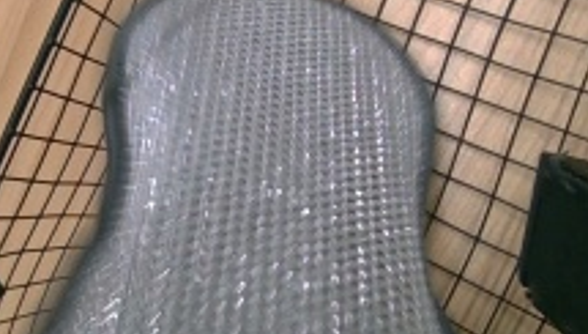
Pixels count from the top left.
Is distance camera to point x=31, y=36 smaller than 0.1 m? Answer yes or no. No
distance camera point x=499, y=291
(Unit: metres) Roughly 0.189 m
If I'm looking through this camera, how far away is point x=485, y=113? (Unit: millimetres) Roughly 193 mm
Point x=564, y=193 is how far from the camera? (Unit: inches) Roughly 3.7 in
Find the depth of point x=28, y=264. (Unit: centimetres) Roughly 23.0 cm
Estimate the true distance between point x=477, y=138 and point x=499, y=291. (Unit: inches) Roughly 1.8 in
